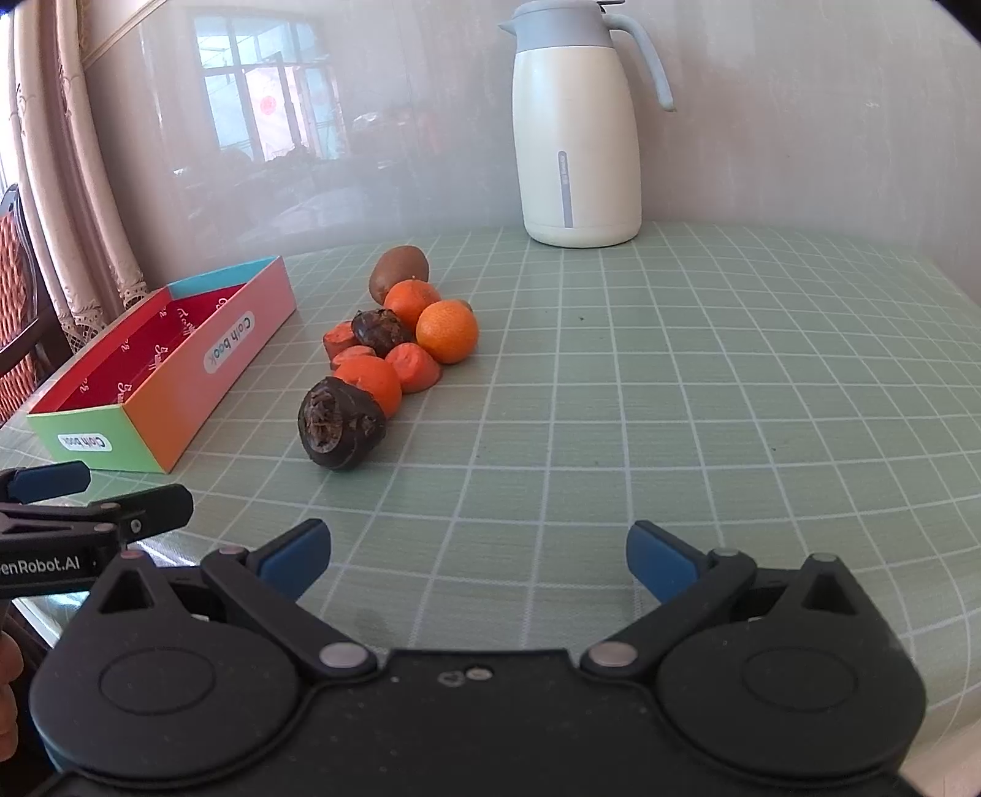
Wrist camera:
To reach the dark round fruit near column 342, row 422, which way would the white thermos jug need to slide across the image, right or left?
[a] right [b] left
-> [b] left
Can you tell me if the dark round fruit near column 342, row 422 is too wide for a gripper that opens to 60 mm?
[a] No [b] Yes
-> [a] No
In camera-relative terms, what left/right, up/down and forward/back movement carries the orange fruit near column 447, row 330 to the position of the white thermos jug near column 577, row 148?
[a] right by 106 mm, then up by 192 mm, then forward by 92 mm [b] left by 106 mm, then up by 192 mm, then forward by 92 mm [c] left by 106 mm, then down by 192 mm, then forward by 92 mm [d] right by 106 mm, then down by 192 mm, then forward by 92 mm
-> [a] right by 106 mm, then up by 192 mm, then forward by 92 mm
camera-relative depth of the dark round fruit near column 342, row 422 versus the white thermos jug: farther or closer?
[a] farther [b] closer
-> [b] closer
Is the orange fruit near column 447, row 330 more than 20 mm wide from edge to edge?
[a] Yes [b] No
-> [a] Yes
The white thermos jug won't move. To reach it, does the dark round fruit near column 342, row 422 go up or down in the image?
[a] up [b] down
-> [a] up
